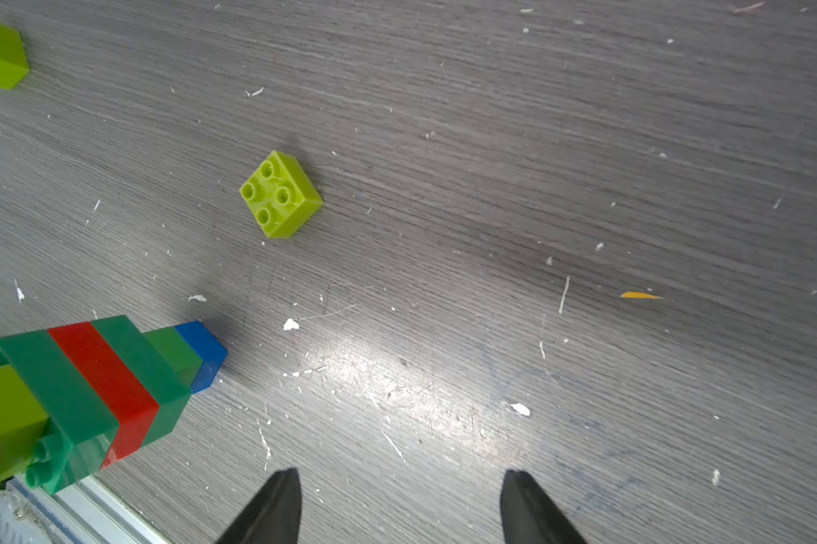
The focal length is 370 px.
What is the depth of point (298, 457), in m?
0.235
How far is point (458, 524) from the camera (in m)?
0.200
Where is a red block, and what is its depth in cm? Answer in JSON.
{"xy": [132, 404], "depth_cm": 18.1}
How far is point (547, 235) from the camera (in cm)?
17.2
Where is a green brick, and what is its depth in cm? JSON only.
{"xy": [132, 347], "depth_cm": 20.1}
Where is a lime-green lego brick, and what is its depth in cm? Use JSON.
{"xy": [282, 198], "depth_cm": 20.1}
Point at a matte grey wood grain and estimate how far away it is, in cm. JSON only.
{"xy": [633, 136], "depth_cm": 15.7}
